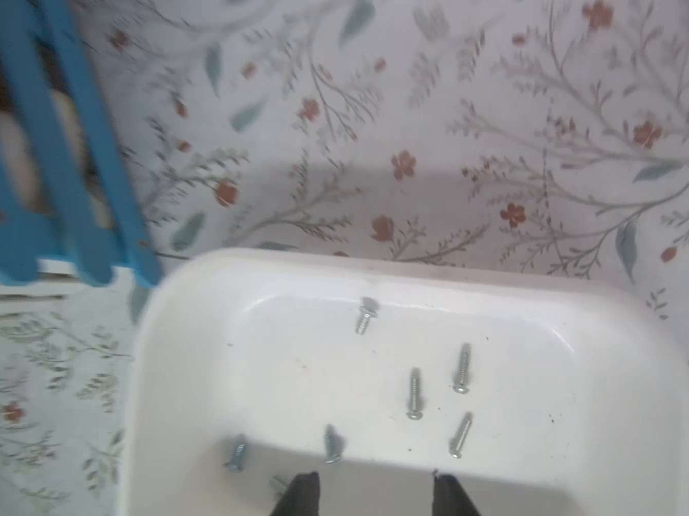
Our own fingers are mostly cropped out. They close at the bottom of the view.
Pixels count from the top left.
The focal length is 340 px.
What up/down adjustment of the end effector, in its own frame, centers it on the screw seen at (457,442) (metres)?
Down: 0.077 m.
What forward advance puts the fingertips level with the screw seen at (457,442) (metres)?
0.089 m.
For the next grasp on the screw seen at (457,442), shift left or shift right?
Right.
